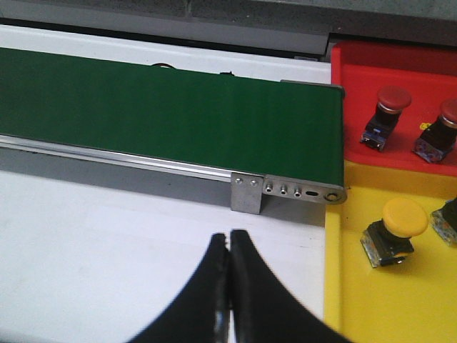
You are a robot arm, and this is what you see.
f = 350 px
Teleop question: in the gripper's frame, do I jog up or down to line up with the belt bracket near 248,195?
down
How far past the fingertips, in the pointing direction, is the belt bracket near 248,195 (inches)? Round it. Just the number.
9
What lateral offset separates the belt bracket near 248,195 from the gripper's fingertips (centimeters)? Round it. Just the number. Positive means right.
+2
